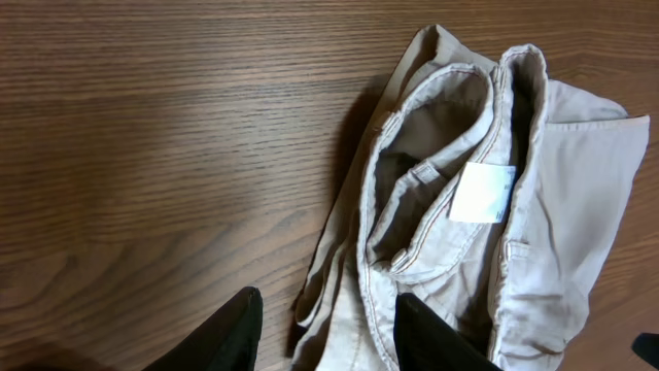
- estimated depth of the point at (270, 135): 9.2 inches.
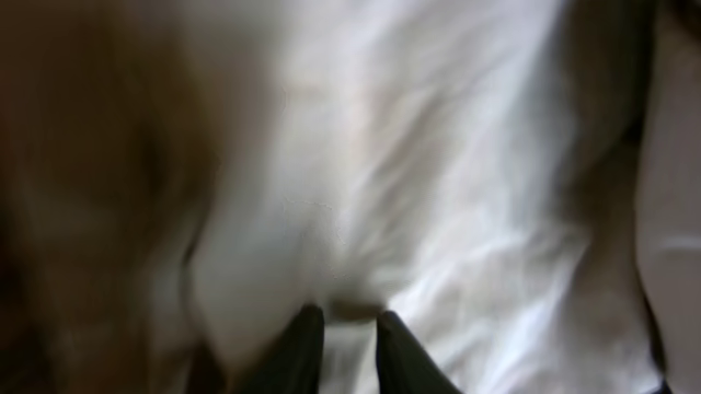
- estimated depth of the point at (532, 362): 5.5 inches.
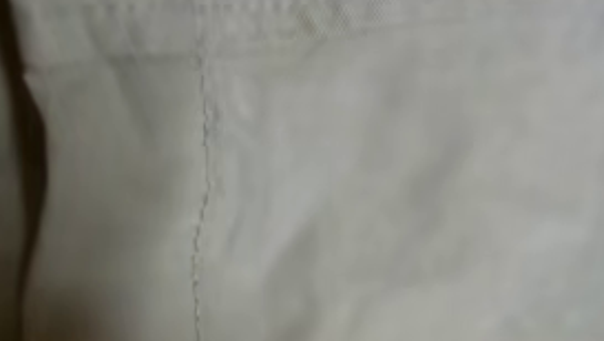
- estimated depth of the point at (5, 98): 4.7 inches.
